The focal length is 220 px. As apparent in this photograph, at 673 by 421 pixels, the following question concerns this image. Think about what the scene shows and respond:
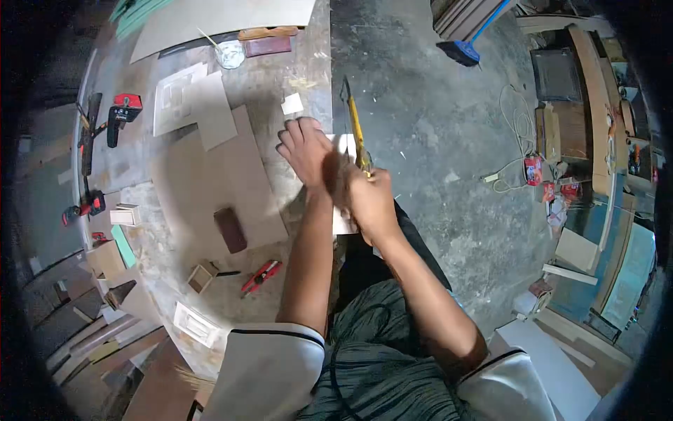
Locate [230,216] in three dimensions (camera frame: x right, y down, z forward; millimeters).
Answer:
(-242, -2, 426)

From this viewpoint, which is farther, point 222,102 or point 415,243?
point 415,243

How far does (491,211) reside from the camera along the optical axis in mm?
1383

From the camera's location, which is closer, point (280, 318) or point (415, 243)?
point (280, 318)

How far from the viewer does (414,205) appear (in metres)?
1.331

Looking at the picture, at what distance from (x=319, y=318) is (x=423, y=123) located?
1301mm

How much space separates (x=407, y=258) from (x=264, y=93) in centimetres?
41.4

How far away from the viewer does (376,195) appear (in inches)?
10.65

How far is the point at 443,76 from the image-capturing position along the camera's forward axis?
3.663 ft

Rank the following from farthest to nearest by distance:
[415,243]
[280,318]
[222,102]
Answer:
[415,243]
[222,102]
[280,318]

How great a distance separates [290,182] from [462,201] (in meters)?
1.327

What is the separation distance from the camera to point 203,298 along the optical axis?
0.498 metres

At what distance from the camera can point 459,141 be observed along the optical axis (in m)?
1.223

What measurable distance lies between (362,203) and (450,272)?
154.1 centimetres

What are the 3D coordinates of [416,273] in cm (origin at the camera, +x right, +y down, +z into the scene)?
(9.2, 6.9, 24.8)

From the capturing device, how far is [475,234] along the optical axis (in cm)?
141.5

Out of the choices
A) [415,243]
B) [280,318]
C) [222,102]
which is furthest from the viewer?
[415,243]

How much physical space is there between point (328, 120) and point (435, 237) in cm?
124.8

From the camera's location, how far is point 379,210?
264mm

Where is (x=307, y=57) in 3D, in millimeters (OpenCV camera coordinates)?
(-75, -344, 368)

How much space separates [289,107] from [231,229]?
0.952ft

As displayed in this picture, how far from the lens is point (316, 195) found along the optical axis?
0.377 metres
